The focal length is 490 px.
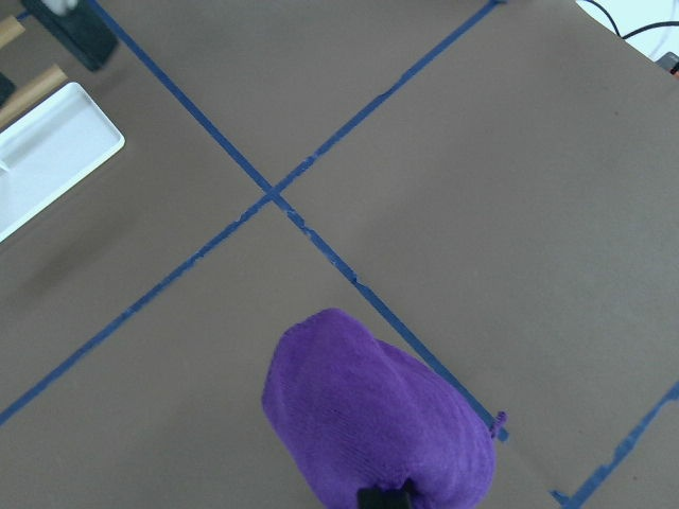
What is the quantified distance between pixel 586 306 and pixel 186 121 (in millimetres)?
458

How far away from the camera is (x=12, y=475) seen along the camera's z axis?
451 millimetres

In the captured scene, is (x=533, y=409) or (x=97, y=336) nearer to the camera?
(x=533, y=409)

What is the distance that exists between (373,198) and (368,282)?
8.9 cm

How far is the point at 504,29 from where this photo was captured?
0.556 metres

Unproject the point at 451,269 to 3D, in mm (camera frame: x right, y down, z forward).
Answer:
(108, 17, 479)

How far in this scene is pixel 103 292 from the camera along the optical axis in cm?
49.7

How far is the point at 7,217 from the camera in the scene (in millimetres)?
530

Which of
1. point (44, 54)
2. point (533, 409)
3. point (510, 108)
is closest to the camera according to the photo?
point (533, 409)

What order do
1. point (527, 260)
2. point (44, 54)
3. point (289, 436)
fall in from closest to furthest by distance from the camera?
point (289, 436) → point (527, 260) → point (44, 54)

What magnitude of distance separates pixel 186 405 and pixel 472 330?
10.92 inches

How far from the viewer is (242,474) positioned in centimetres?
43.8

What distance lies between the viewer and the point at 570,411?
0.434 m

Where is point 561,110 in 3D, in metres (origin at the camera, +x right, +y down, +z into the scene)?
(0.235, -0.151, 0.521)

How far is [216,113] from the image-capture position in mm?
550

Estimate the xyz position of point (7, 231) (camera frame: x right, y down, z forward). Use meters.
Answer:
(-0.357, -0.023, 0.525)

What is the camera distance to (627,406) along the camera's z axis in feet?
1.417

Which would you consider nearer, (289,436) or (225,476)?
(289,436)

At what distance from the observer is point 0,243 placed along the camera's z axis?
20.51 inches

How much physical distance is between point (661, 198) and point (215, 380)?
1.543 ft

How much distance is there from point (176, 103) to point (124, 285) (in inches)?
8.45

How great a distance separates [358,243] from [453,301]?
0.109 meters

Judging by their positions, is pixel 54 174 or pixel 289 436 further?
pixel 54 174
